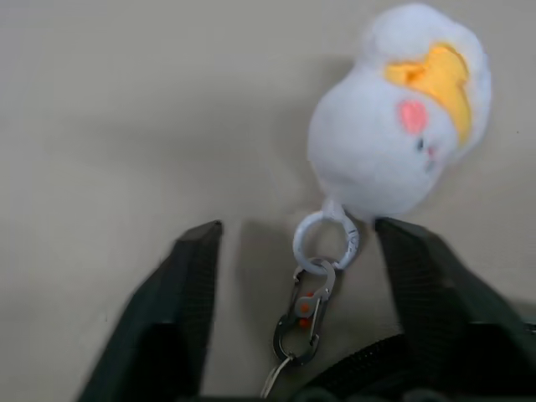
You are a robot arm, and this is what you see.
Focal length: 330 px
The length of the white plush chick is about seven centimetres.
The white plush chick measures four centimetres across.
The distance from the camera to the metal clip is ten centimetres.
